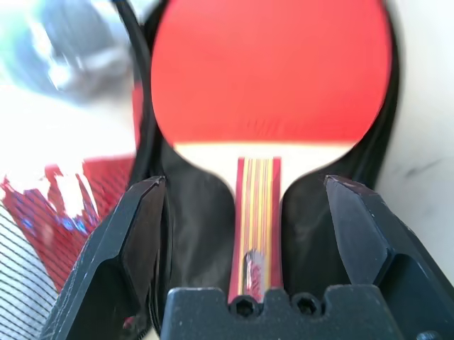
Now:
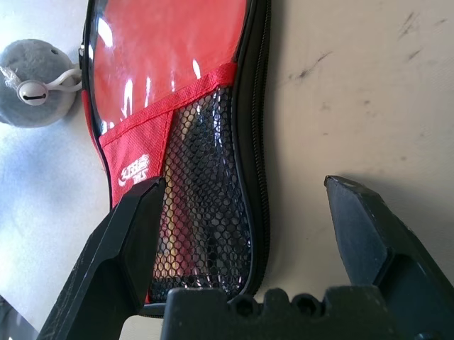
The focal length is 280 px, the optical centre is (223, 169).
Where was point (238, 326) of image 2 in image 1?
on the gripper
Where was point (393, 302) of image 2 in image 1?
on the gripper
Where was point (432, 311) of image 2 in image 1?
on the gripper
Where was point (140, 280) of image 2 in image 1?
on the gripper
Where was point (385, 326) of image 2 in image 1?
on the gripper
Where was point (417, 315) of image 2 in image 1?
on the gripper
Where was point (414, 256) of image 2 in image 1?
on the gripper
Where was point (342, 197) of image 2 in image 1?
on the gripper
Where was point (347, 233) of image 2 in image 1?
on the gripper
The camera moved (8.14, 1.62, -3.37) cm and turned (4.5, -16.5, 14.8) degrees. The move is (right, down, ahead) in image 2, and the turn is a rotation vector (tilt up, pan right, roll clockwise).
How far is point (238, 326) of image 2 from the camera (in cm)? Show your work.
In image 1: it moves with the camera, so can't triangulate
Depth ≈ 5.4 cm
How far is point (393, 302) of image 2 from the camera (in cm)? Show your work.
In image 1: it moves with the camera, so can't triangulate
Depth ≈ 7.7 cm
